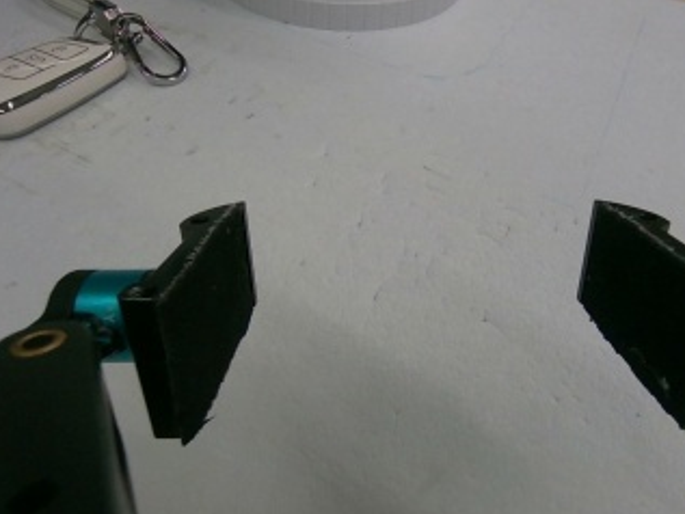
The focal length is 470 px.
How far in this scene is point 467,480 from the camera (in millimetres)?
124

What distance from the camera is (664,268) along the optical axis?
7.8 centimetres

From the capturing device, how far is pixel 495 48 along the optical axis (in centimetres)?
26.2

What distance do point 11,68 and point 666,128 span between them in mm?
301

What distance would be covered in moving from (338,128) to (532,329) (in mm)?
122

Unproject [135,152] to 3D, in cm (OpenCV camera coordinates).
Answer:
(-8.5, -4.4, 20.2)

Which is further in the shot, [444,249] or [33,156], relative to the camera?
[33,156]

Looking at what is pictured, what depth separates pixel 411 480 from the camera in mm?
124

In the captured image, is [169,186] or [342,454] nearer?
[342,454]

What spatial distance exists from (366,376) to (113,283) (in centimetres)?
8.0

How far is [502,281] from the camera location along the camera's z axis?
0.537ft

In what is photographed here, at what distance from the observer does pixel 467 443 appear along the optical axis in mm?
130

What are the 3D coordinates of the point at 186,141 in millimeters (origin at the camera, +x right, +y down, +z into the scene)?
(-66, -50, 207)

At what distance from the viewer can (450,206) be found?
18.6cm

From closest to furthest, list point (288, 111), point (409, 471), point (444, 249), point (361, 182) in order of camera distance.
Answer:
1. point (409, 471)
2. point (444, 249)
3. point (361, 182)
4. point (288, 111)

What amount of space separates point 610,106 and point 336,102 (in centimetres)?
14.1

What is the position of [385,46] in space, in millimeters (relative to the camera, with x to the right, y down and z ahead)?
(25, -118, 260)

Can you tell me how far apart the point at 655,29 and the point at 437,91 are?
17.3 centimetres

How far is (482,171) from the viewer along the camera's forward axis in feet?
0.651

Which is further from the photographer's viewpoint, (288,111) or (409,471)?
(288,111)

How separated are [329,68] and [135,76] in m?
0.095

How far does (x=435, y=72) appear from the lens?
245mm

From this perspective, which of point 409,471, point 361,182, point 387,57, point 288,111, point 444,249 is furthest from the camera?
point 387,57
